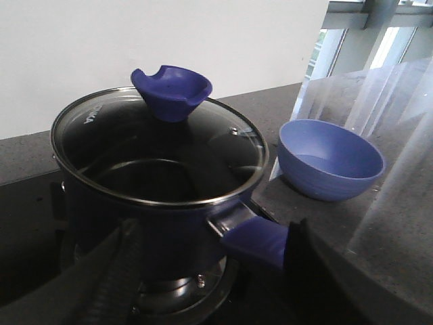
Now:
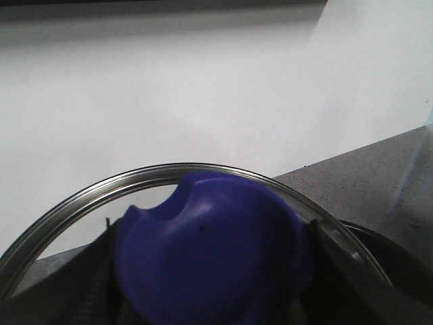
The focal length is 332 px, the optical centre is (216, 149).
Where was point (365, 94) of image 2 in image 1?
[244, 38]
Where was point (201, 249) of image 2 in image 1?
moved
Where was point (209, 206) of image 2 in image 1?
moved
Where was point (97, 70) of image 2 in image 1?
out of view
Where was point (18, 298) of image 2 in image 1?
on the gripper
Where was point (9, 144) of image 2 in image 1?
out of view
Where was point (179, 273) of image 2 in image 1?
moved
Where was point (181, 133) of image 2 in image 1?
[56, 39]
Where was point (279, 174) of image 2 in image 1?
hidden
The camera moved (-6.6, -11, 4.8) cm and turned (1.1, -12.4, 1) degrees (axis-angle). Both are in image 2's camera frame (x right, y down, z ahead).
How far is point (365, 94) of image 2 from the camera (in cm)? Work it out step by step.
Same point in image 1: (244, 38)
Lens distortion: small
With the camera's turn undone = (244, 38) rotated by (-1.1, 12.4, -1) degrees = (316, 39)
Shift in y = 39 - 94 = -55 px
Pixels from centre = 39 - 149 = -110 px
Depth = (focal length * move down - pixels from centre * move ahead) / shift = (332 * (-11) - (-110) * 4.8) / (-55) = (-3652 - (-528)) / (-55) = -3124 / (-55) = 56.8 cm
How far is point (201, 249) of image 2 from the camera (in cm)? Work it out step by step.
Same point in image 1: it moved, so can't triangulate
Estimated depth ≈ 9.9 cm
